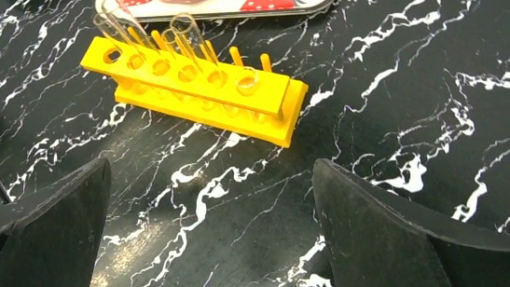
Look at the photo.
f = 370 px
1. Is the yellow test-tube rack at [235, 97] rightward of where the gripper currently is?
Yes
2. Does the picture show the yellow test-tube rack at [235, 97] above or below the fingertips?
Above
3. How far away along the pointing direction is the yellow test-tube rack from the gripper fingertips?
15.6 cm
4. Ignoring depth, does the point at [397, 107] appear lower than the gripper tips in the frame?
No
